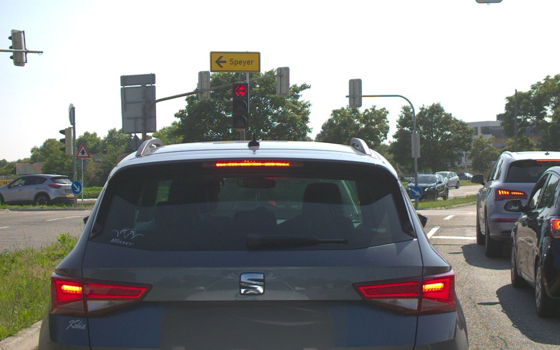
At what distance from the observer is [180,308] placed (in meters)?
4.01

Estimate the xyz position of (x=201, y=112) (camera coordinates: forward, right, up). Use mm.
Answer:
(68293, -4991, 3945)

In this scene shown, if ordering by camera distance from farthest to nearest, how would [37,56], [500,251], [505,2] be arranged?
[37,56]
[505,2]
[500,251]

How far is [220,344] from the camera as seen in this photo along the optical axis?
4.01 metres

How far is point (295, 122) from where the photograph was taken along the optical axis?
69.1 metres

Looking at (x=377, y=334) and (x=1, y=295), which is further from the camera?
(x=1, y=295)

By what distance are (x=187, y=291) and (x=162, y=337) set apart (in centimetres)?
20

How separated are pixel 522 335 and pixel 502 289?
136 inches

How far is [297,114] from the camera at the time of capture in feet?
223

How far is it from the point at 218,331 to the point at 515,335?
5.84m

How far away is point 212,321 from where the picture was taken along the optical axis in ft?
13.1

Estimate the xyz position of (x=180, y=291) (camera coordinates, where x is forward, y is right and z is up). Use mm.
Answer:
(4000, -370, -429)

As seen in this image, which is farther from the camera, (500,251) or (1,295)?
(500,251)

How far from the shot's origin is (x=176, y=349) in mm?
4010

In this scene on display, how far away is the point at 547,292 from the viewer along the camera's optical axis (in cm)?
1045

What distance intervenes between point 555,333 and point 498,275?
15.5 ft

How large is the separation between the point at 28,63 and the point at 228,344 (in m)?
38.0

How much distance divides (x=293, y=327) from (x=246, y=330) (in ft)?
0.81

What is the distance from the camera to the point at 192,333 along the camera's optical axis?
4.08 m

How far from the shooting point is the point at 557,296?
10070 mm

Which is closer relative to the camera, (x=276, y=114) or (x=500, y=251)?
(x=500, y=251)

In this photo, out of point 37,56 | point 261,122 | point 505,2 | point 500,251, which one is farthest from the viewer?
point 261,122

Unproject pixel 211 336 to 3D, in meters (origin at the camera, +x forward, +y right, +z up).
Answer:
(3.98, -0.25, -0.59)
